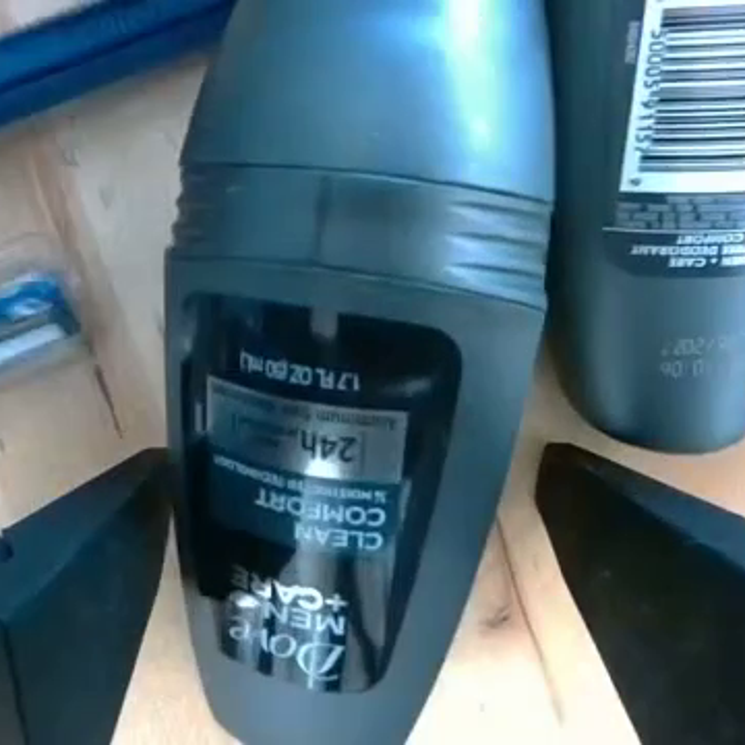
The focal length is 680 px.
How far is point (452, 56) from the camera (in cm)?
6.3
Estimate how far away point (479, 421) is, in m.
0.071
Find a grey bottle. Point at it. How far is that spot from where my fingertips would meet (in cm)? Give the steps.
Where the fingertips would meet: at (373, 485), depth ≈ 10.9 cm
Grey bottle: at (356, 301), depth ≈ 6.6 cm
Forward = object depth - fingertip depth = 6.6 - 10.9 = -4.3 cm
Right of the fingertips ≈ -0.6 cm
Down from the fingertips ≈ -2.5 cm
Straight-line distance = sqrt(forward^2 + right^2 + down^2) = sqrt((-4.3)^2 + (-0.6)^2 + (-2.5)^2) = 5.0 cm
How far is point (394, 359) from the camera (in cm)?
6.7
